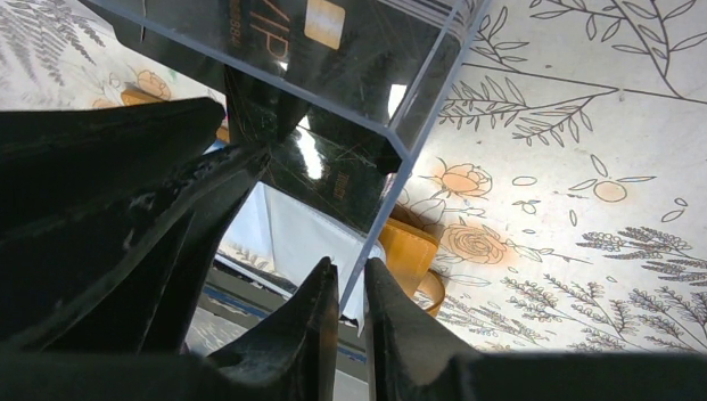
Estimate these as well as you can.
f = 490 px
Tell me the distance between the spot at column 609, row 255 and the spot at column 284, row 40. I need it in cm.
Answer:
13.5 cm
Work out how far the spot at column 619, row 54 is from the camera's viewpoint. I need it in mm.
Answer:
115 mm
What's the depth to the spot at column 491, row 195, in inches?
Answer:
6.9 in
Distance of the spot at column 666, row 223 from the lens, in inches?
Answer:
5.9 in
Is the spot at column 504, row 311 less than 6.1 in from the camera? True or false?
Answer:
false
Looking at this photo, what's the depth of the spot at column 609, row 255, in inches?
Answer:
6.8 in
